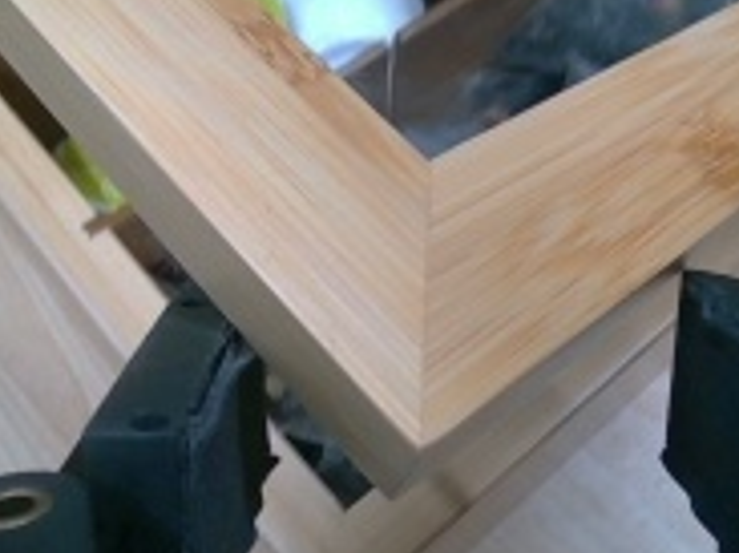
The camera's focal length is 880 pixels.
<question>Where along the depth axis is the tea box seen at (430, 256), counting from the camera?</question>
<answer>Approx. 8.9 cm.</answer>
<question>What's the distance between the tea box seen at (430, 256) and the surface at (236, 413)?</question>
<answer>Approx. 2.5 cm.</answer>
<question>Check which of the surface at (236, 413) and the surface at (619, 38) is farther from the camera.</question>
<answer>The surface at (619, 38).</answer>
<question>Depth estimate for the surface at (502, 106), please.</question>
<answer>Approx. 19.7 cm.</answer>
